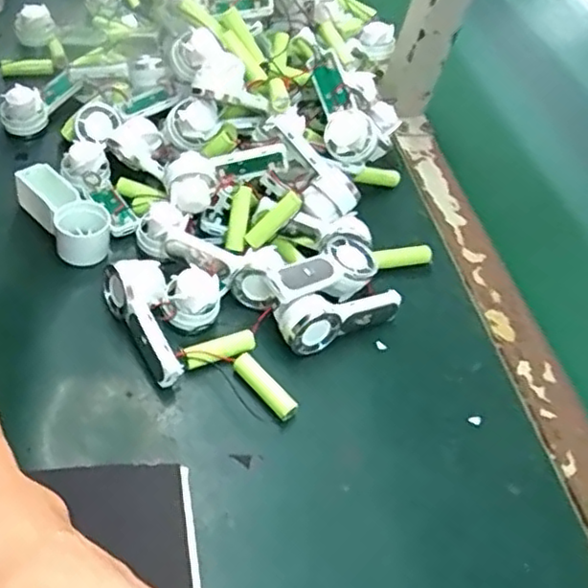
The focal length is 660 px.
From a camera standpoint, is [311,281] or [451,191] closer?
[311,281]

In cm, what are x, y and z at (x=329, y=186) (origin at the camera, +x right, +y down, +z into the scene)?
(2.6, -8.5, 52.2)

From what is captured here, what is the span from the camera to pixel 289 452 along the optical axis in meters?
0.426

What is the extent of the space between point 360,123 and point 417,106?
0.223m

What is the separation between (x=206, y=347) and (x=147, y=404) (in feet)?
0.189

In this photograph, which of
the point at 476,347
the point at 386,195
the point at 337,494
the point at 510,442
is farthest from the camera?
the point at 386,195

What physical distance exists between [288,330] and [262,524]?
5.16 inches

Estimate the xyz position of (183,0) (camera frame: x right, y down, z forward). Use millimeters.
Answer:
(-95, -251, 548)

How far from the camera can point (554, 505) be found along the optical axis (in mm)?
448

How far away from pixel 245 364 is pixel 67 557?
0.826ft

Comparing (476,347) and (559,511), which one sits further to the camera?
(476,347)

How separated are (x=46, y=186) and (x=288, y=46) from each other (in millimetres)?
263

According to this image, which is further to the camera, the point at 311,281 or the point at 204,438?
the point at 311,281

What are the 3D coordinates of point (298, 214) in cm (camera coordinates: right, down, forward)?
(0.2, -6.2, 52.1)

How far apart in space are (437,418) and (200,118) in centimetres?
28.4

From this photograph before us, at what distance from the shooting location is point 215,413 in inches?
17.02

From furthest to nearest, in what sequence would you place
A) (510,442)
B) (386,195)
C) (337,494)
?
(386,195) > (510,442) > (337,494)

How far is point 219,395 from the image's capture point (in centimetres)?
44.1

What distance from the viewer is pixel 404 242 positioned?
580 mm

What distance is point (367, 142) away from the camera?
539 millimetres

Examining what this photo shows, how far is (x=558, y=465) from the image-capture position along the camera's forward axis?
46.5 cm

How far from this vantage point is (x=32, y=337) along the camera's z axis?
0.439 meters

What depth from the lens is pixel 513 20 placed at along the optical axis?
1091mm
